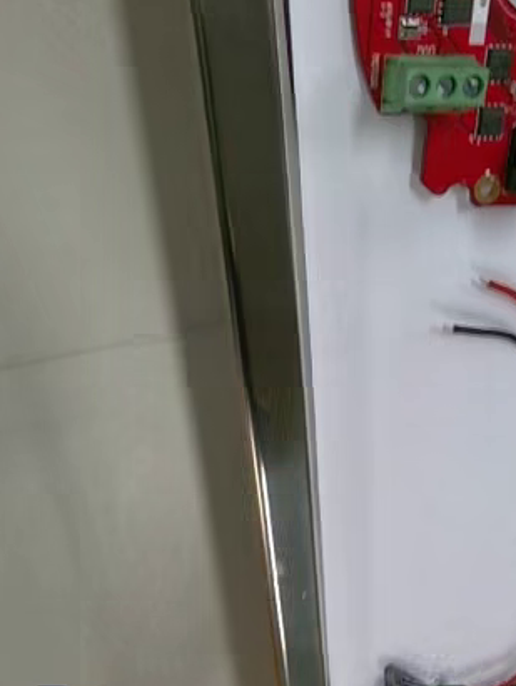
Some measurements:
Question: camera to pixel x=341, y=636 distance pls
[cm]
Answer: 20 centimeters

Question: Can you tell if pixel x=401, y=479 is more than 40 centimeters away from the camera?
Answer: no

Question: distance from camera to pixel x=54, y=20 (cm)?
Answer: 12 centimeters

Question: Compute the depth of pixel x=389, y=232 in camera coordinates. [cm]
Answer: 15 centimeters

